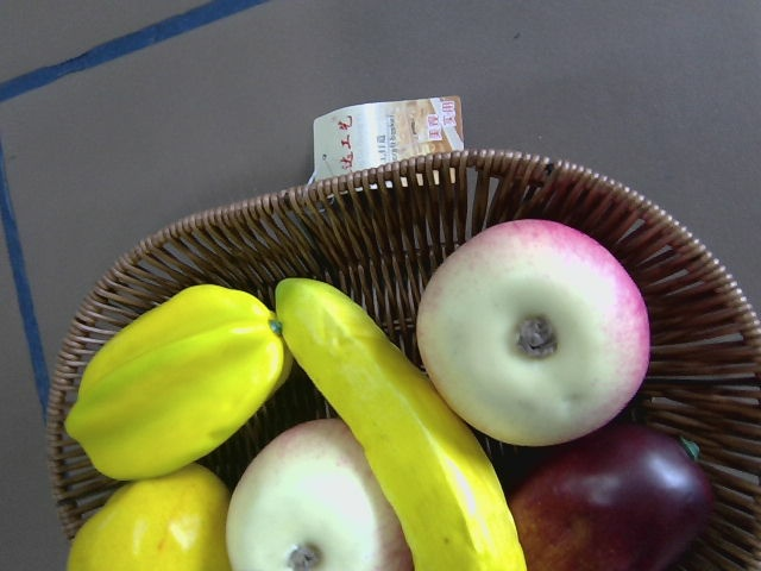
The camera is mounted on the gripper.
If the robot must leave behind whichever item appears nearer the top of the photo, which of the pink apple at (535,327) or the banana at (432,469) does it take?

The banana.

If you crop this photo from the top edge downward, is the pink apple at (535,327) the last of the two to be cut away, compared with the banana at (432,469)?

No.

